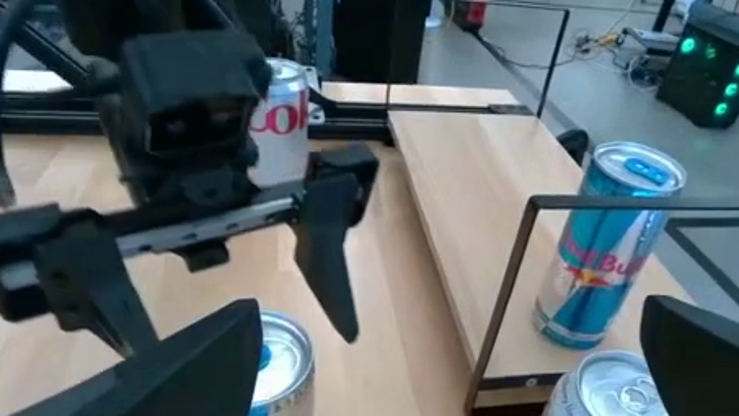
Subtracting the depth of the surface at (x=314, y=144) from that of the surface at (x=681, y=8) gives 119 in.
The estimated depth of the surface at (x=309, y=268) from the camera is 11 in.
The depth of the surface at (x=87, y=106) is 26 in.
Seen from the camera, the surface at (x=110, y=183) lies at a depth of 22 in.
